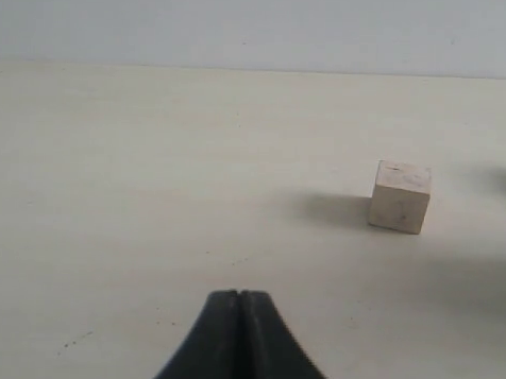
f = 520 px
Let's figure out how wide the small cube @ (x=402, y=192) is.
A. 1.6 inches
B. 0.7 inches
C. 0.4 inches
A.

